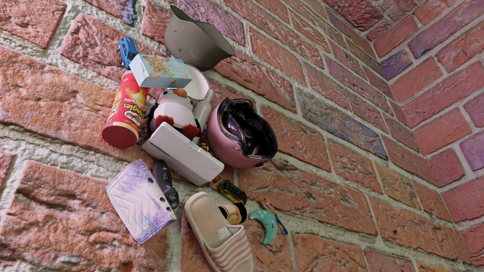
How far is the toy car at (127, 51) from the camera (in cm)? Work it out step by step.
Edges: (123, 37), (130, 69)
Real span ≈ 10.1 cm
Span in the image = √((130 − 123)² + (69 − 37)²) = 33 px
Focal length ≈ 350 px
Distance = focal length × real span / span in the image = 350 × 10.1 / 33 = 107.1 cm
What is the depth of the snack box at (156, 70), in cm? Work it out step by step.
Edges: (130, 69), (191, 76)
Real span ≈ 17.4 cm
Span in the image = √((191 − 130)² + (76 − 69)²) = 61 px
Distance = focal length × real span / span in the image = 350 × 17.4 / 61 = 99.8 cm
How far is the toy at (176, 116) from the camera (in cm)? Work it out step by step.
Edges: (147, 126), (200, 126)
Real span ≈ 15.0 cm
Span in the image = 200 − 147 = 53 px
Distance = focal length × real span / span in the image = 350 × 15.0 / 53 = 99.1 cm
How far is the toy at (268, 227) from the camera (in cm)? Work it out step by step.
Edges: (254, 210), (272, 241)
Real span ≈ 10.8 cm
Span in the image = √((272 − 254)² + (241 − 210)²) = 36 px
Distance = focal length × real span / span in the image = 350 × 10.8 / 36 = 105.0 cm
